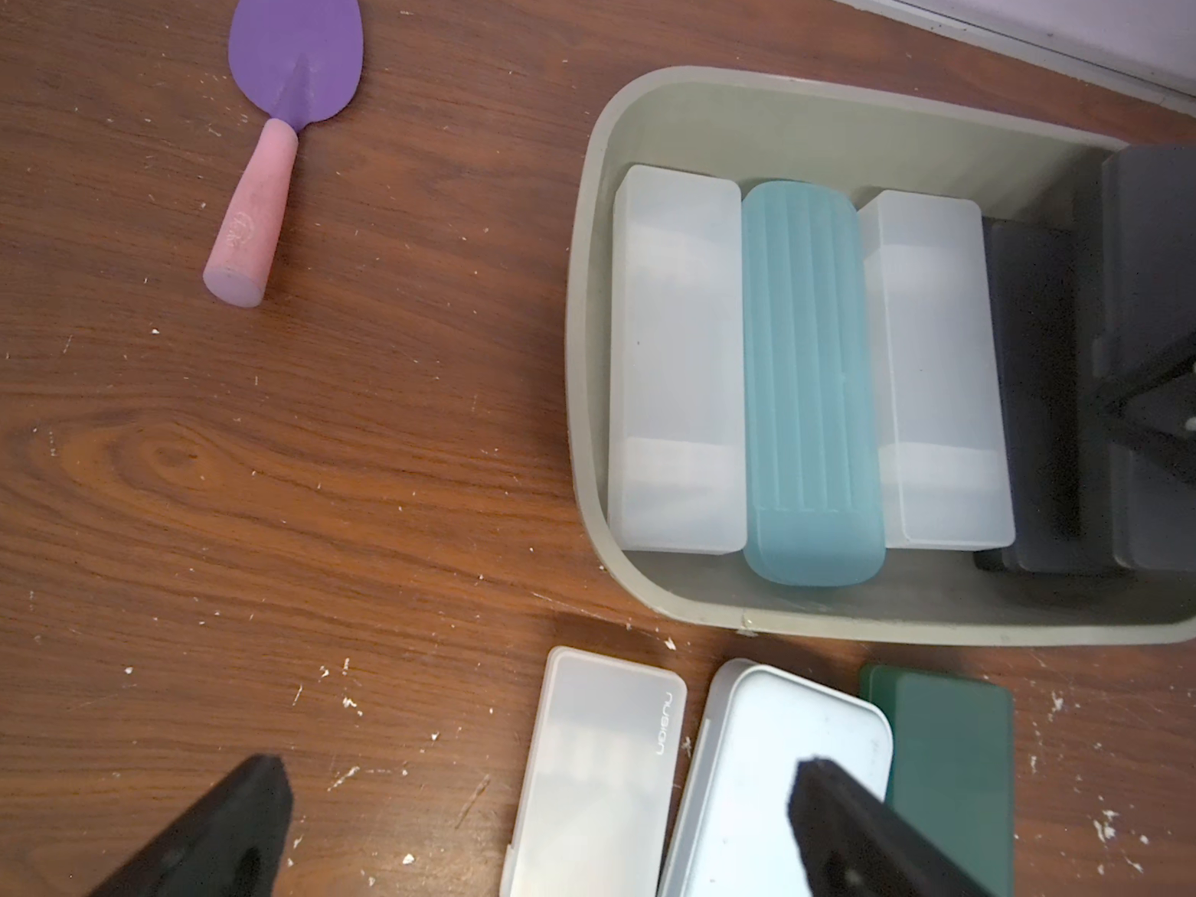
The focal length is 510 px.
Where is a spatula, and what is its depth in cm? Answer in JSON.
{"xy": [295, 44], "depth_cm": 30.3}
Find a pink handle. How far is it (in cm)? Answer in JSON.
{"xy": [240, 260], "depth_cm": 25.0}
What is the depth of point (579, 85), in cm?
33.4
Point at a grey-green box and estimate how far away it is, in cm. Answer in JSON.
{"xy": [949, 793], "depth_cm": 26.3}
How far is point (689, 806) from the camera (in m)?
0.256
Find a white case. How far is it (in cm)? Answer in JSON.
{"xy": [607, 729], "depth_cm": 24.7}
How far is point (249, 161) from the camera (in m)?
0.273
